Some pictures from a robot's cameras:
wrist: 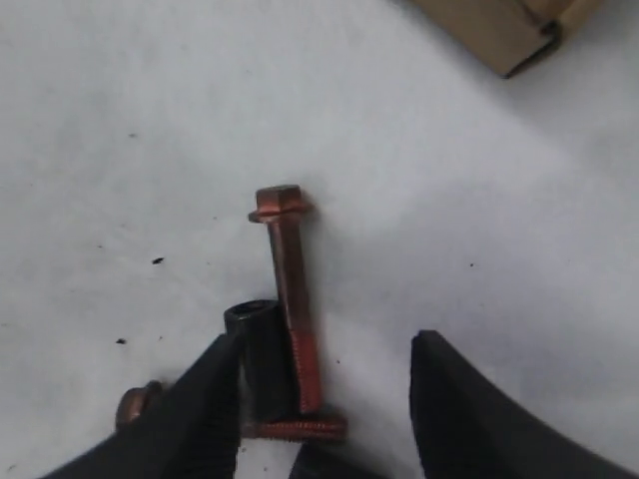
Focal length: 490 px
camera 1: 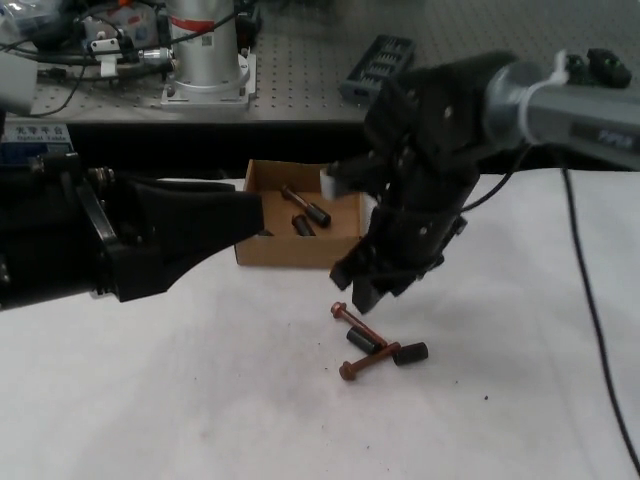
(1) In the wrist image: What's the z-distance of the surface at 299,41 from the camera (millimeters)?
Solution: 162 mm
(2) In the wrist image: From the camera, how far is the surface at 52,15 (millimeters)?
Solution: 173 mm
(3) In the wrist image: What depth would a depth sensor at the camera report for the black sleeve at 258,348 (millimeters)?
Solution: 156 mm
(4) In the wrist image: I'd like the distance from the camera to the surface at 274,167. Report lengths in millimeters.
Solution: 168 mm
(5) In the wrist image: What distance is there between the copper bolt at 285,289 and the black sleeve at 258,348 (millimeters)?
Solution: 20 mm
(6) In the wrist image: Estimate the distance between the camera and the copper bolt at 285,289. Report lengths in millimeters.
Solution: 159 mm
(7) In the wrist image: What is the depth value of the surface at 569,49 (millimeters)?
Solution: 151 mm
